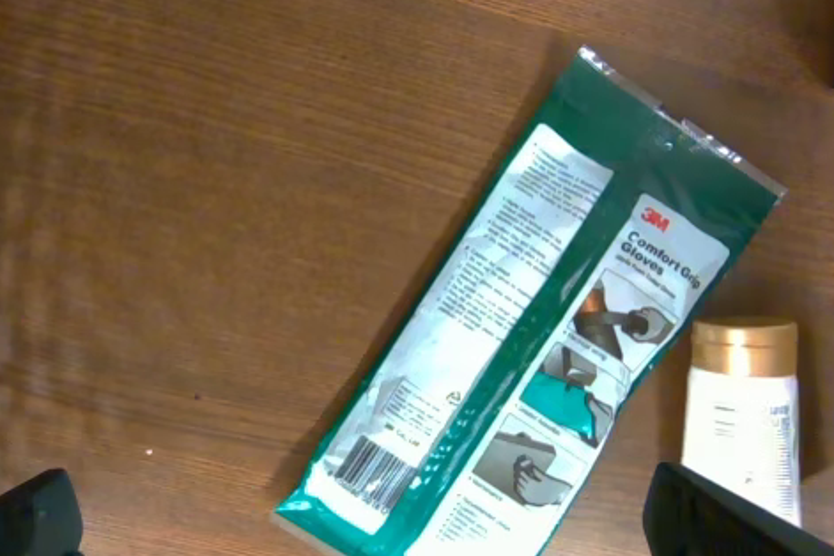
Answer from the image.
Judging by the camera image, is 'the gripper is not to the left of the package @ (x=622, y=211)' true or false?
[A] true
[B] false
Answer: [B]
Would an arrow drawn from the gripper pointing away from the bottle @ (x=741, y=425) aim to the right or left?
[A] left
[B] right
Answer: [A]
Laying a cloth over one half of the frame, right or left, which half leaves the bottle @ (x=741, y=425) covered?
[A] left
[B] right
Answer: [B]
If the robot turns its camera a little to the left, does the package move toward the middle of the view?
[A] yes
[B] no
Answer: [B]
